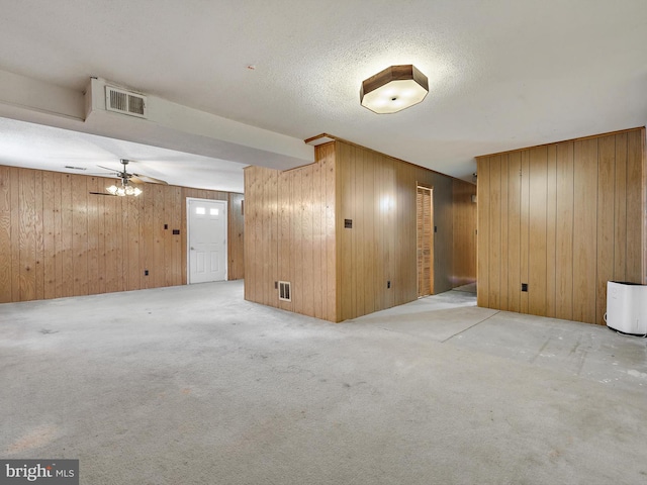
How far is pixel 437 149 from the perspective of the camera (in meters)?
4.45

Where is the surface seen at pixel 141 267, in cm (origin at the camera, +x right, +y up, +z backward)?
(-427, -58, -702)

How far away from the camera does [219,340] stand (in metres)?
3.43

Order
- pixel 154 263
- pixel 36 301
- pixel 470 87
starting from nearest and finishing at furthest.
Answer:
1. pixel 470 87
2. pixel 36 301
3. pixel 154 263

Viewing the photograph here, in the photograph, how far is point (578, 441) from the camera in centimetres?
168

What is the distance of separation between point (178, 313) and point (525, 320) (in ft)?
16.7

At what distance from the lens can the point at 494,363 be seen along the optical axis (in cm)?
272

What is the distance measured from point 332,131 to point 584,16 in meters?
2.44

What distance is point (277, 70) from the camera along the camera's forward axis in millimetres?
2361

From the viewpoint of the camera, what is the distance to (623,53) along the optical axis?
2162 mm

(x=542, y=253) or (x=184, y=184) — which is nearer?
(x=542, y=253)

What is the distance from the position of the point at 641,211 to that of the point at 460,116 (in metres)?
2.59

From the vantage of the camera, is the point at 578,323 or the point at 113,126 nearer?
the point at 113,126

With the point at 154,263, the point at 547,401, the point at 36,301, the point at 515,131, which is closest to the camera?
the point at 547,401

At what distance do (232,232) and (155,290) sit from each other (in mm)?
2521

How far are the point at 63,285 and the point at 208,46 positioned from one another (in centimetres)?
634

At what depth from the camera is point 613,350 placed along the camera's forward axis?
302 cm

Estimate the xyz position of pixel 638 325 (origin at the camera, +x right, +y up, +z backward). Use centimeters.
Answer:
(358, -95, -341)

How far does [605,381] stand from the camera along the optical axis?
237 cm

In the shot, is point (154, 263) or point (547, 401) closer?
point (547, 401)

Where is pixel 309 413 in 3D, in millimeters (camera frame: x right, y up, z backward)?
(-89, -1115, -1951)

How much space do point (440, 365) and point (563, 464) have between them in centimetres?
118

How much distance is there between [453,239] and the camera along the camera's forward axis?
22.0 ft
